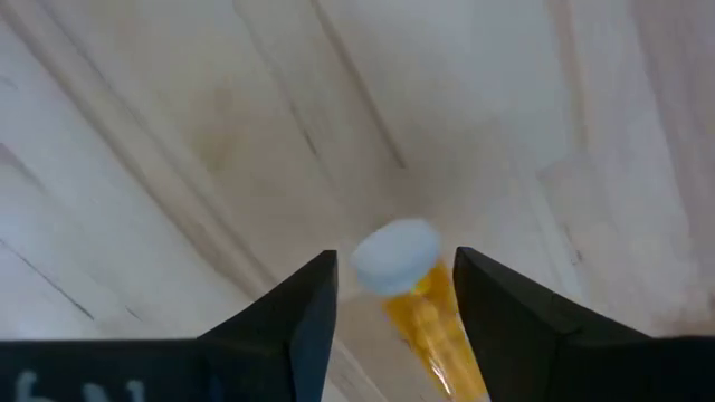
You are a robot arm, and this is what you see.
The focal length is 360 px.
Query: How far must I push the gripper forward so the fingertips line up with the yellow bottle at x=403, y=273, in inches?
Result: 0.5 inches.
